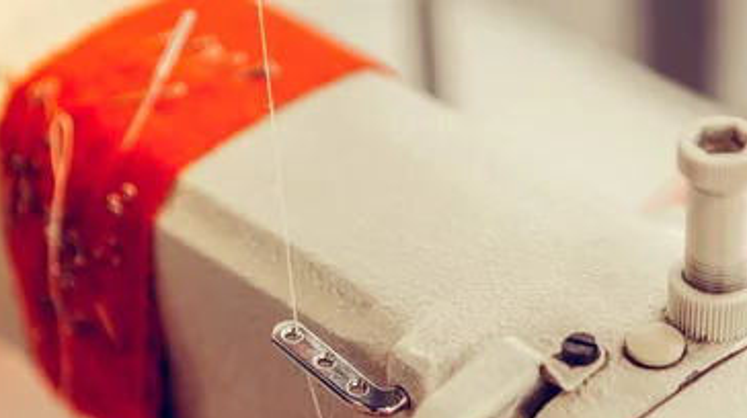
distance camera to the machine thread tension knob seen at column 719, row 232 ... 502mm
